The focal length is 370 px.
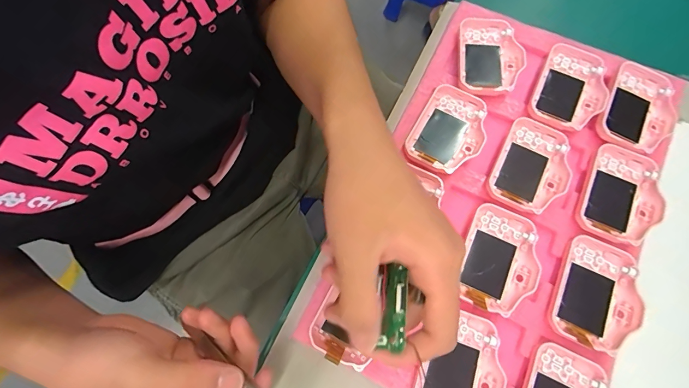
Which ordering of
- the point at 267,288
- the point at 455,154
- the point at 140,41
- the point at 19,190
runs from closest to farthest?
the point at 19,190 → the point at 140,41 → the point at 455,154 → the point at 267,288

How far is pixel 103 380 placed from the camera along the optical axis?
0.749ft

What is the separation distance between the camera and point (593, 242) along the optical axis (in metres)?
0.305

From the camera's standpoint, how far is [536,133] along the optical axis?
0.338 meters

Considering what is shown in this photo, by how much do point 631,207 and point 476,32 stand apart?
8.53 inches

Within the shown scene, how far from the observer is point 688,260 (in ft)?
1.089

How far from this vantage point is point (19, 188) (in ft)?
0.703

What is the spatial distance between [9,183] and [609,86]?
46.7 centimetres

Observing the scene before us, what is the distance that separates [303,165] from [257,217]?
0.341 ft

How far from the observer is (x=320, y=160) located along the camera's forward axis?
52.7 cm

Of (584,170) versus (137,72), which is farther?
(584,170)

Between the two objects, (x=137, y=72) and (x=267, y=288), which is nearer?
(x=137, y=72)

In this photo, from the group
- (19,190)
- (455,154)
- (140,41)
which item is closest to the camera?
(19,190)

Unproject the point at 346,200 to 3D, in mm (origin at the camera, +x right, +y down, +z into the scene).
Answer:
(1, 4, 214)

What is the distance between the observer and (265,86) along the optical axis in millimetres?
512

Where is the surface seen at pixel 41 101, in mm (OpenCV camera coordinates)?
(-164, -50, 199)

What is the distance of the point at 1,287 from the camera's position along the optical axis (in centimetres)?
28.8

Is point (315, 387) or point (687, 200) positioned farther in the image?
point (687, 200)

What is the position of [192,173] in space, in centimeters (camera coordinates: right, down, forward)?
(-15.9, -2.1, 38.3)

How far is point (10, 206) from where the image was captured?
0.719 ft

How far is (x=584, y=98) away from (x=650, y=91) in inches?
2.39

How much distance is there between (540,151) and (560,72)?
0.090 meters

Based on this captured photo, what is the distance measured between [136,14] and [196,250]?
0.951 ft
